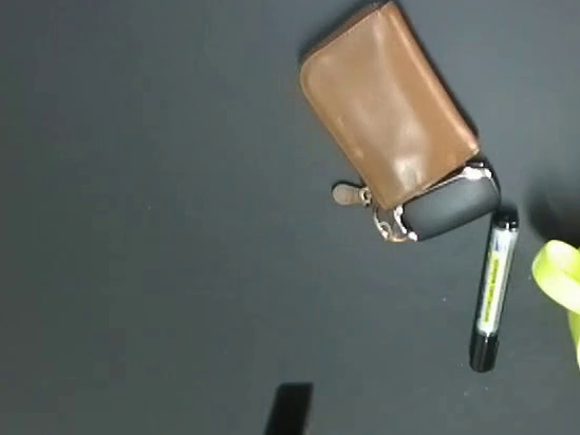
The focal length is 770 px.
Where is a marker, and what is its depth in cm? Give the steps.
Pixel: (493, 284)
Endpoints: (479, 372), (508, 205)
Size in pixels = sqrt((508 - 479)^2 + (372 - 205)^2) = 169 px
Actual size: about 13.3 cm
Distance = focal length * actual size / size in pixels = 770 * 13.3 / 169 = 60.6 cm
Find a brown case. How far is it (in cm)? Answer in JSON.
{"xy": [391, 99], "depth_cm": 49.0}
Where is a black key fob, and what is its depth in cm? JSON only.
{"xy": [451, 201], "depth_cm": 53.2}
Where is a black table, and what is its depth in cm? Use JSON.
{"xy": [73, 258], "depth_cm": 59.6}
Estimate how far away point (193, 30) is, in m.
0.50
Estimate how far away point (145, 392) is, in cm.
65.8
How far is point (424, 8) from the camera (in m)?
0.49
